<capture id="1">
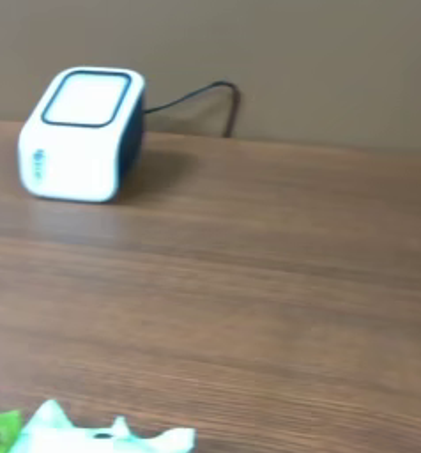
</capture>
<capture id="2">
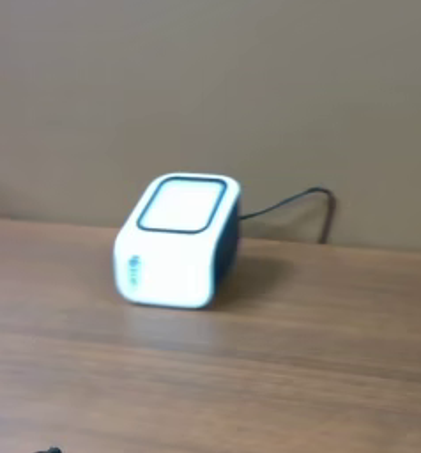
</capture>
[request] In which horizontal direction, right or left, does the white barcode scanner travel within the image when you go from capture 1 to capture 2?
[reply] right
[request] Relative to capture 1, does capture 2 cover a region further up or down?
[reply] up
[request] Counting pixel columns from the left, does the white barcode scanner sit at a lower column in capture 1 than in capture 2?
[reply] yes
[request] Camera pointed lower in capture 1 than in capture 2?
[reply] yes
